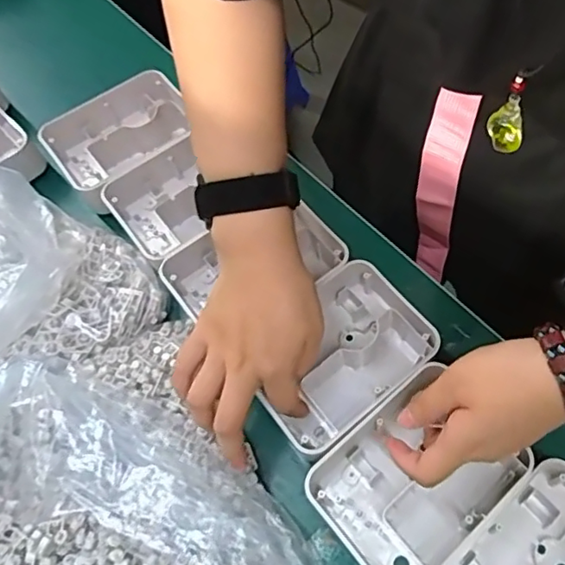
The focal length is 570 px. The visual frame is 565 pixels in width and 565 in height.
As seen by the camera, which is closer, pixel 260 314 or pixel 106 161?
pixel 260 314

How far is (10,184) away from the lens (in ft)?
1.615

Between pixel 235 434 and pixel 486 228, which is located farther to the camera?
pixel 486 228

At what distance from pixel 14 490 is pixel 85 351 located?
9.7cm

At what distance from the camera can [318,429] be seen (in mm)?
425

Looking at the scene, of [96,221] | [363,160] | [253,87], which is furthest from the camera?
[96,221]

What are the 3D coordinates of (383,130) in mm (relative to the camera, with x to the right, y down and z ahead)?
(86, -126, 458)

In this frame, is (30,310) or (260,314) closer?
(260,314)

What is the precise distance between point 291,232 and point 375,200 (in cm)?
18.3

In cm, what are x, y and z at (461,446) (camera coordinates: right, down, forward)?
(10.2, 9.1, 31.4)

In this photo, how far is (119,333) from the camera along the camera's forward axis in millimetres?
459

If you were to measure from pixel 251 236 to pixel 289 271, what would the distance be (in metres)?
0.033

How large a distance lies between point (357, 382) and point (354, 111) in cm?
23.4

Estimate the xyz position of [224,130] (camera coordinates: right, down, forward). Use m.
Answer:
(-0.033, -0.096, 0.361)

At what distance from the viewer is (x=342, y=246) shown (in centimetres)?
45.5

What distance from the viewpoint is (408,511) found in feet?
1.277

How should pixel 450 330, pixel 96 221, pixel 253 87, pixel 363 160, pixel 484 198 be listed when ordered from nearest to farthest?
pixel 253 87 < pixel 484 198 < pixel 450 330 < pixel 363 160 < pixel 96 221

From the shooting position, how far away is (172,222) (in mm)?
520

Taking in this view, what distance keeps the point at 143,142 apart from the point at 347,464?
339 millimetres

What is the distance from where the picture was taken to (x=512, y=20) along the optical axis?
22.0 cm

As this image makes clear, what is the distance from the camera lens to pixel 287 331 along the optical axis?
0.367 meters

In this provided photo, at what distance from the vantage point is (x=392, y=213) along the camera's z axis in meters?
0.517

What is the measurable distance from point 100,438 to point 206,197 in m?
0.159
